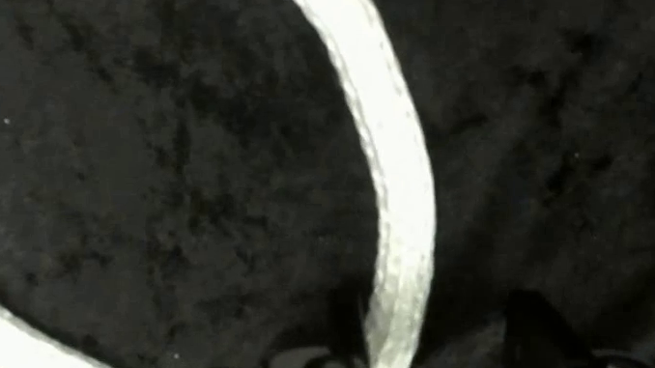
Q: Compute the depth of point x=372, y=184 in camera coordinates. Give it in inches.
A: around 7 in
Q: Compute the depth of point x=89, y=187 in camera coordinates. Give it in inches.
A: around 7 in
Q: Compute the depth of point x=344, y=50 in camera coordinates. Give it in inches.
A: around 7 in
Q: Compute the depth of point x=124, y=302 in camera coordinates. Give it in inches.
A: around 7 in
Q: Compute the depth of point x=621, y=126 in camera coordinates. Give it in inches.
A: around 7 in
